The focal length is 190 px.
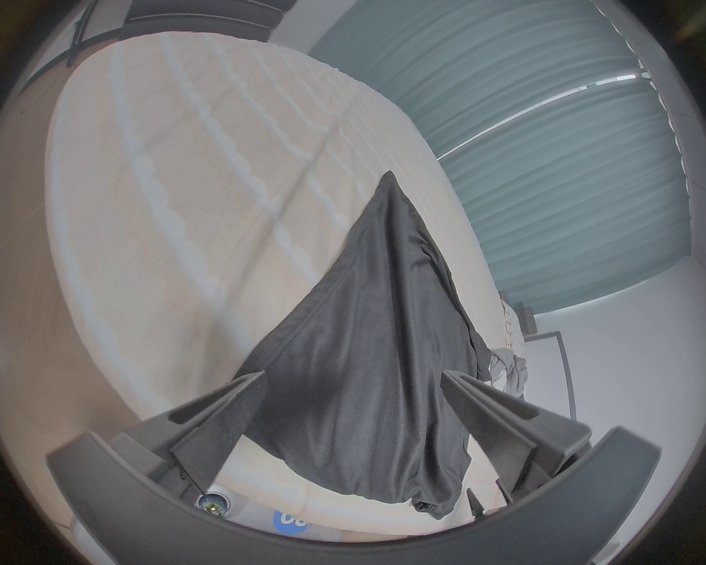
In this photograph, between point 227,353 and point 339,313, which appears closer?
point 227,353

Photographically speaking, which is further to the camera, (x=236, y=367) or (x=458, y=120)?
(x=458, y=120)

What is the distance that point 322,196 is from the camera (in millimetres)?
194

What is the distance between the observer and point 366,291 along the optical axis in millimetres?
199

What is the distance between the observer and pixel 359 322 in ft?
0.593

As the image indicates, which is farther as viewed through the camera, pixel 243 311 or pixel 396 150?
pixel 396 150

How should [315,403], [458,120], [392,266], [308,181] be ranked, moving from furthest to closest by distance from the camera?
[458,120], [392,266], [308,181], [315,403]

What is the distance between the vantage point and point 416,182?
459 millimetres

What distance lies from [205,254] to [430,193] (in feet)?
1.995

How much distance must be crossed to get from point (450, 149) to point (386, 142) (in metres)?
1.191

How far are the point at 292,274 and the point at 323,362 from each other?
73 millimetres

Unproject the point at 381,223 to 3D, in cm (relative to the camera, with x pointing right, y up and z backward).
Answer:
(4.0, 8.1, -25.5)

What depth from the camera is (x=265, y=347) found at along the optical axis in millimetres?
117

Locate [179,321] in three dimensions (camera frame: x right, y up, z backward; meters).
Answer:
(-0.103, -0.023, -0.087)

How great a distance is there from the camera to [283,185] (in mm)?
161

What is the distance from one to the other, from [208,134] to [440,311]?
0.398 meters

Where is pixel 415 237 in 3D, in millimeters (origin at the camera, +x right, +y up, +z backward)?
(109, 78, -318)

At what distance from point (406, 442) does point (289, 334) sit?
19.4 centimetres

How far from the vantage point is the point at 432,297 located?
0.313 metres

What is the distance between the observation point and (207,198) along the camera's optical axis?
4.45 inches

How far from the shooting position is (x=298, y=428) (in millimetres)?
114

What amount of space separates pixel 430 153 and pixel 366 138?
33.61 inches

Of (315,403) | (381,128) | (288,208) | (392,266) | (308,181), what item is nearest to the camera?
(315,403)
